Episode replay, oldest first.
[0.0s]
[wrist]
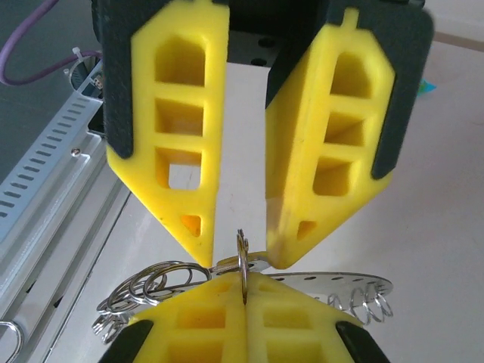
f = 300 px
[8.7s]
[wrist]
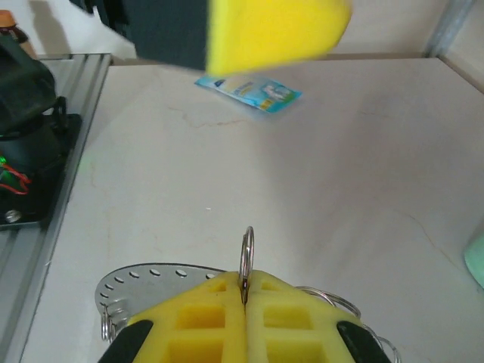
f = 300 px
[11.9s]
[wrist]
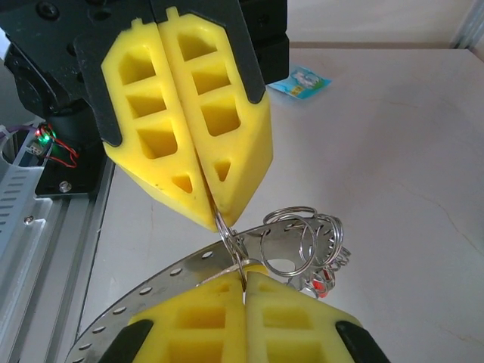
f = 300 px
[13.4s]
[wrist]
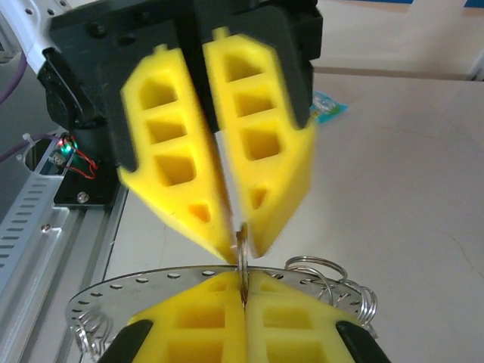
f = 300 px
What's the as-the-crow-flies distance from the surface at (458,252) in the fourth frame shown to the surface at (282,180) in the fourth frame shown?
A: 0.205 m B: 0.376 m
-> B
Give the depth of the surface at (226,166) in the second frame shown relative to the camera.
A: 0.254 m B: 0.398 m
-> B
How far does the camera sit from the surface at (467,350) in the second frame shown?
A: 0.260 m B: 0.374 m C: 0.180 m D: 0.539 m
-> A
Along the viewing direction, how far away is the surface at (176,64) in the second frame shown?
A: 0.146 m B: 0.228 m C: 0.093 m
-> C
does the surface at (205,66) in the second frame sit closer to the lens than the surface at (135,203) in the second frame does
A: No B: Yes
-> B
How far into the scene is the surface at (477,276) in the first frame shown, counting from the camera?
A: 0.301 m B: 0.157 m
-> A
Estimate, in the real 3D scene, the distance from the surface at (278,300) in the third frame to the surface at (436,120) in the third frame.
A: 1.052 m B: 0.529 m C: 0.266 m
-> B
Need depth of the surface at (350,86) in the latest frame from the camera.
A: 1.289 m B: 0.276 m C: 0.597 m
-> C
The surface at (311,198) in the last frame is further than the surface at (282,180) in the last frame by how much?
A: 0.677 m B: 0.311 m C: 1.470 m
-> B
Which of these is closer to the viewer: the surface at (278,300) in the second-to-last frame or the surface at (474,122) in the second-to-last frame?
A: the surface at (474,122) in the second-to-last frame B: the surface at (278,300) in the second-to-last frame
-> B
